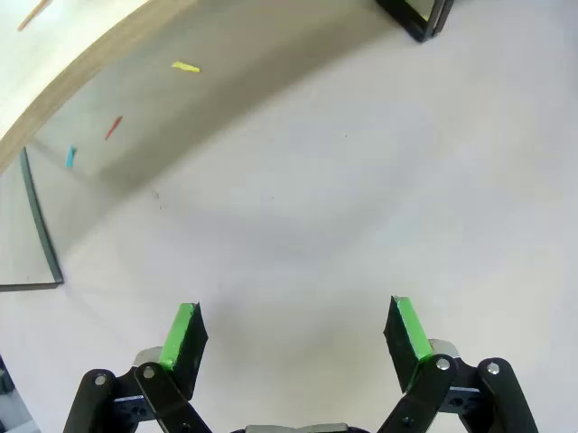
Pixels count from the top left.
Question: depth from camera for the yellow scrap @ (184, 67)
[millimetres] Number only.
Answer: 262

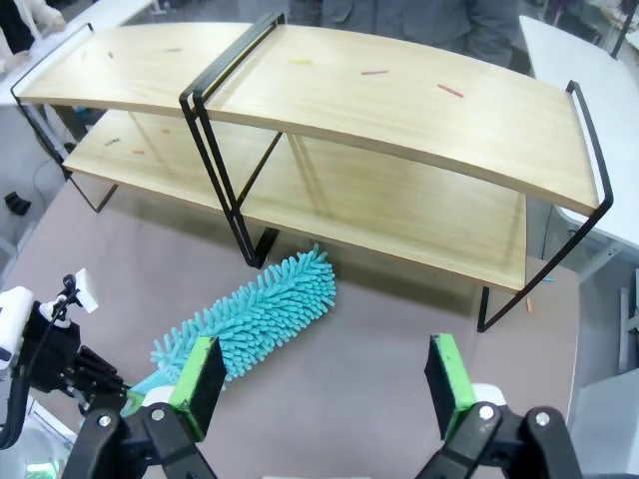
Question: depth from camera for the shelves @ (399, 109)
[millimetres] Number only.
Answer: 323

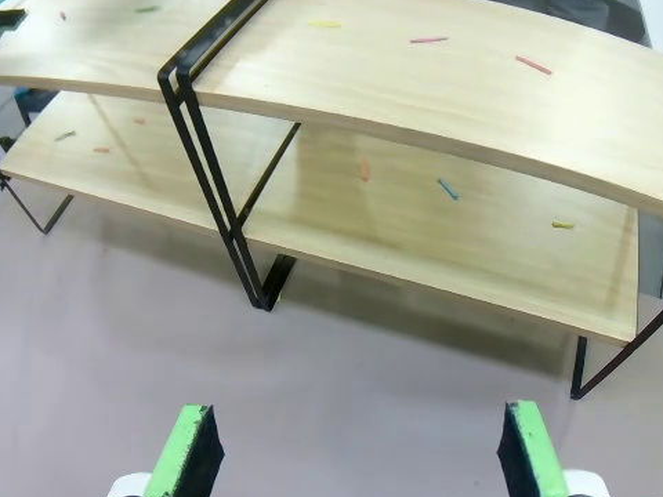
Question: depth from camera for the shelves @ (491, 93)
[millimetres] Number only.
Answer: 325

